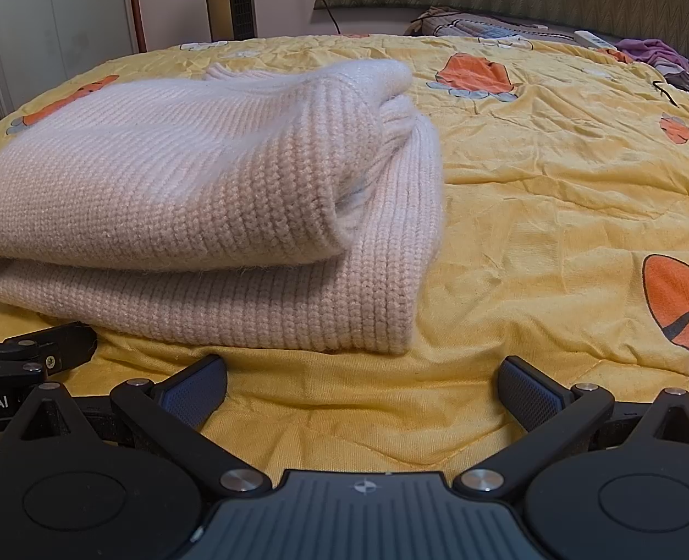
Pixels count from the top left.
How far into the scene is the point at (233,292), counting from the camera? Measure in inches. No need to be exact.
It's about 5 inches away.
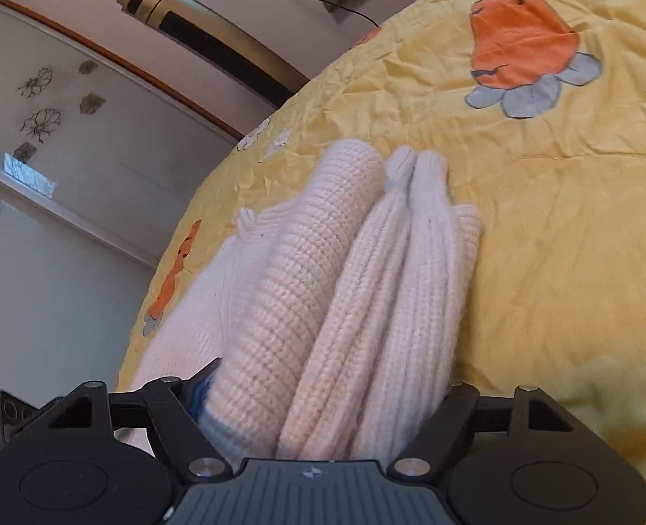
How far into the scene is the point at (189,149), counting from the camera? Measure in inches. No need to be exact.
It's about 50 inches away.
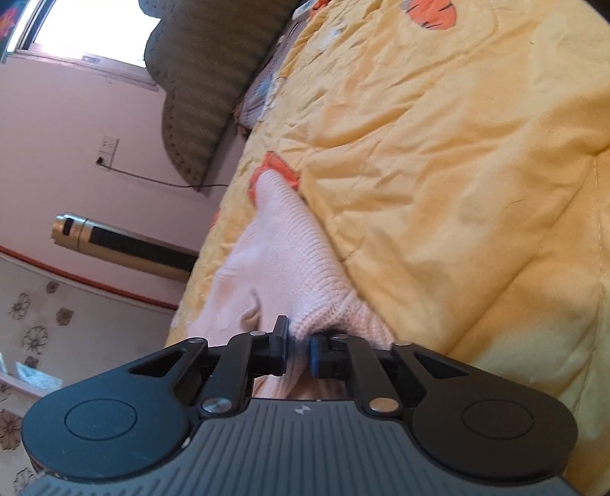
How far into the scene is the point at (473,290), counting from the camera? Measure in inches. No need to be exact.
It's about 3 inches away.
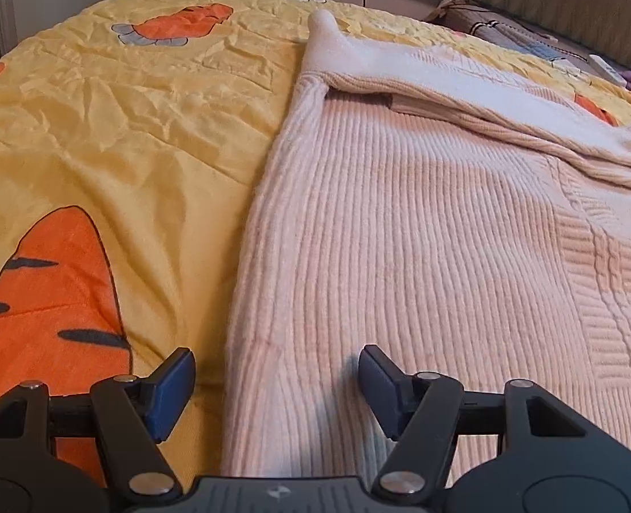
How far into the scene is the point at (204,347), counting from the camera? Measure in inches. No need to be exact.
It's about 6 inches away.
